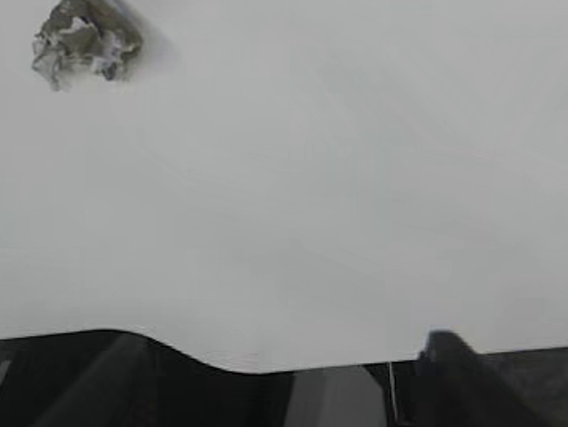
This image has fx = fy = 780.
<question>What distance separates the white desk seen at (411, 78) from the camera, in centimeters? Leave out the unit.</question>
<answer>28.3</answer>
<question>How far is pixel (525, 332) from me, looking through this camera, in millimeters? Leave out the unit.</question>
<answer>295</answer>
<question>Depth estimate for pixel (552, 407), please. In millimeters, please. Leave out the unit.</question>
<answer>1033</answer>
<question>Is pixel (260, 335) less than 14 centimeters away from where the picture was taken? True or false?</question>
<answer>False</answer>
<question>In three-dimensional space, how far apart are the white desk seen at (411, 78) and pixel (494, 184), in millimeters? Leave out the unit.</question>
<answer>49</answer>
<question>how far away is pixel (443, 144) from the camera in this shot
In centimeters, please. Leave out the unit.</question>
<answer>28.5</answer>
